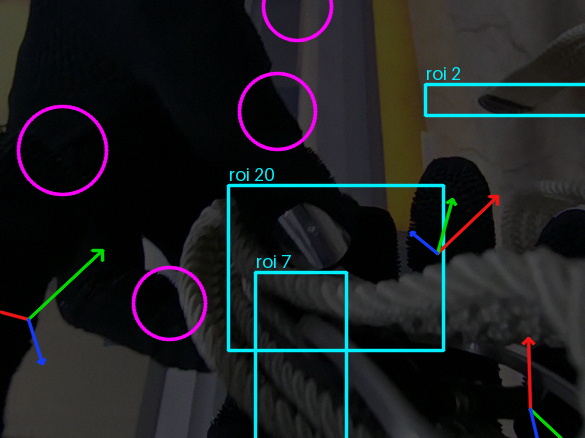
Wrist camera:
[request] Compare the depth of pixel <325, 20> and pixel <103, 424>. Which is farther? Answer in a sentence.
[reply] Pixel <325, 20> is farther.
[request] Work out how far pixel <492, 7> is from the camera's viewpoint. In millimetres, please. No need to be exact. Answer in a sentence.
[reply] The camera is 378 millimeters from pixel <492, 7>.
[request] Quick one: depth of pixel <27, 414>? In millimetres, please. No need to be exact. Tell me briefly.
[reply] About 395 millimeters.
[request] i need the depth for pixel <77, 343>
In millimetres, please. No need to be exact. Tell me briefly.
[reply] 430 millimeters from the camera.
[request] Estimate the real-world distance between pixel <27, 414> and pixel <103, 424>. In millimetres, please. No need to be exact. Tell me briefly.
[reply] Around 62 millimeters, point to point.
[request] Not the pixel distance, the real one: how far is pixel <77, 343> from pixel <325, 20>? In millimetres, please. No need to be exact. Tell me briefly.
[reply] Around 564 millimeters.
